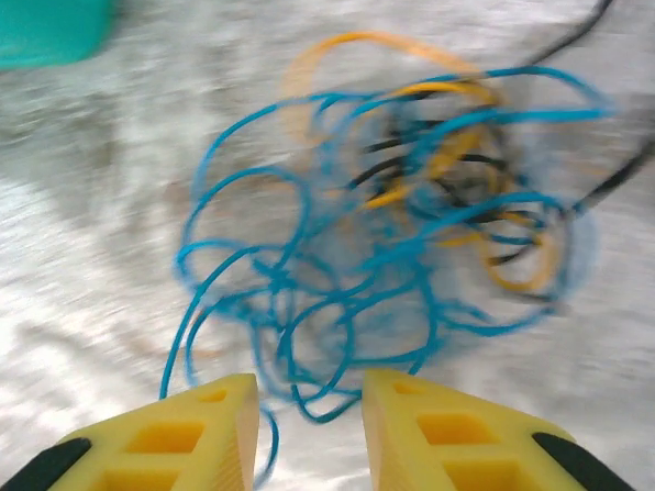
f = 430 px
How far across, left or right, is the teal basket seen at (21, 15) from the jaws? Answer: Left by 8.2 centimeters.
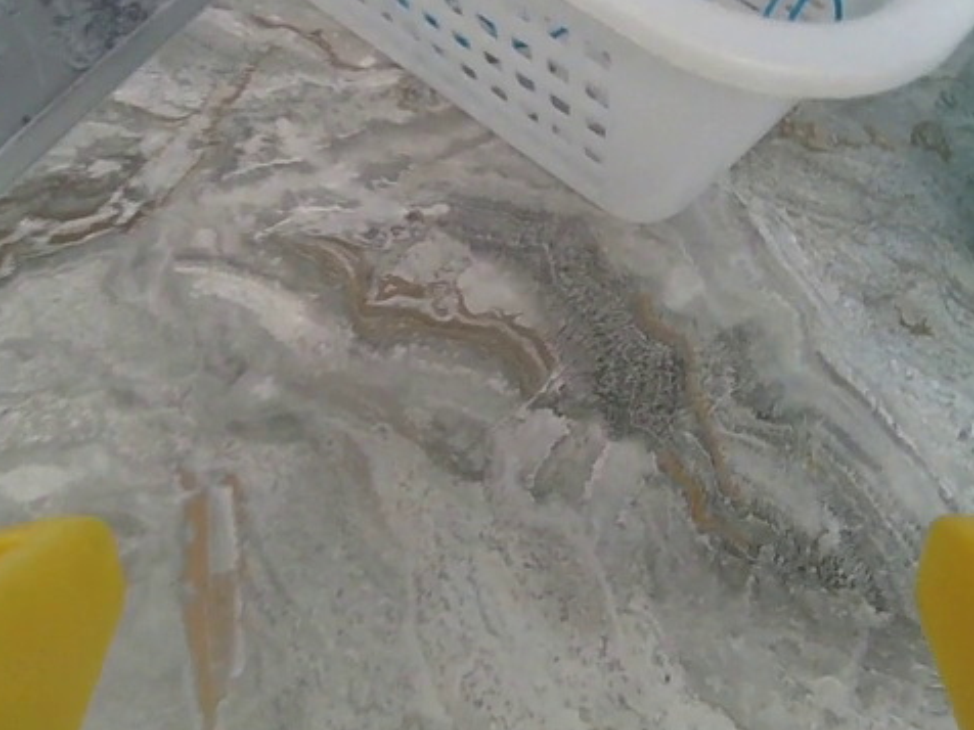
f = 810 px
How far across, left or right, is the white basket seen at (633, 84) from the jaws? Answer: Right by 2.3 centimeters.
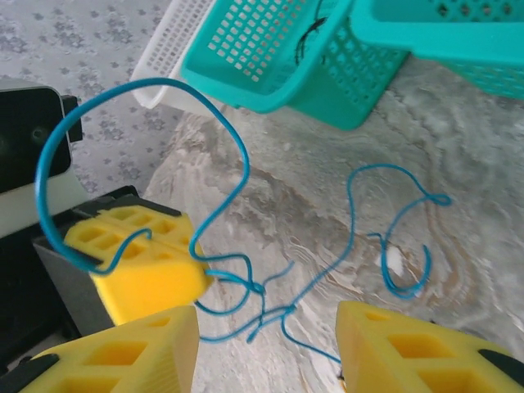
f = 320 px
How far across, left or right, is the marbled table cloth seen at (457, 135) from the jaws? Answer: Right by 13.6 centimeters.
